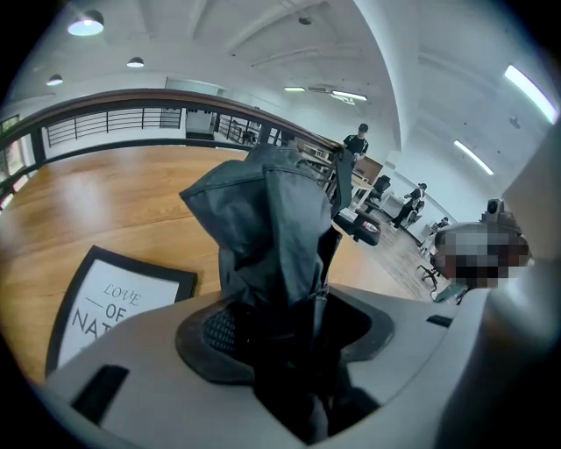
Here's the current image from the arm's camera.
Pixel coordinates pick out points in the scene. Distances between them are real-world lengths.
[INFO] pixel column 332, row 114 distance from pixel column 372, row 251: 5.59 metres.
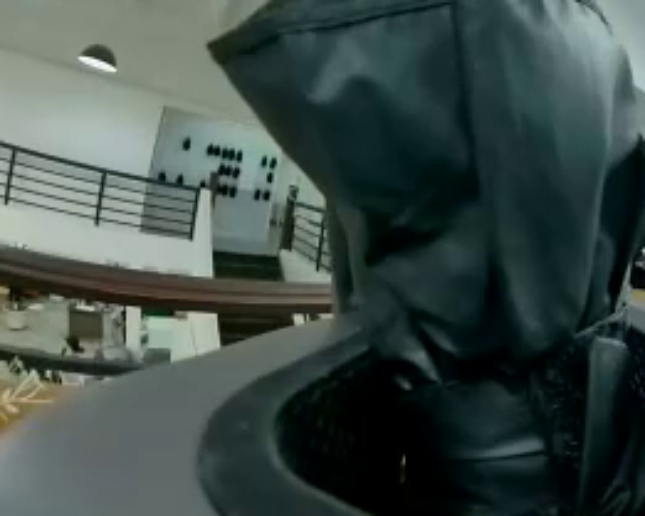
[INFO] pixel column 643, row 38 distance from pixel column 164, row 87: 6.80 metres.
